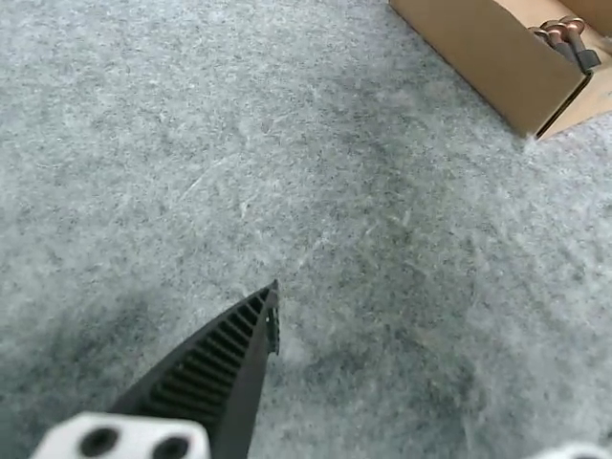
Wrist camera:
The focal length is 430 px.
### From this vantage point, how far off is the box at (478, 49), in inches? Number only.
10.7

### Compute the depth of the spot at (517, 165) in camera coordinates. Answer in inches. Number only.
9.9

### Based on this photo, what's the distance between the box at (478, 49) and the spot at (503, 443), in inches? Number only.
8.8

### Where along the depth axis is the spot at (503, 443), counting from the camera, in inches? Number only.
6.5

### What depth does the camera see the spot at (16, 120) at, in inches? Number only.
8.5

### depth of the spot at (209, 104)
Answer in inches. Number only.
9.5

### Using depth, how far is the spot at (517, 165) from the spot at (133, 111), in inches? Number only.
8.6

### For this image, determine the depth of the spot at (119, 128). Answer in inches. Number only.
8.7

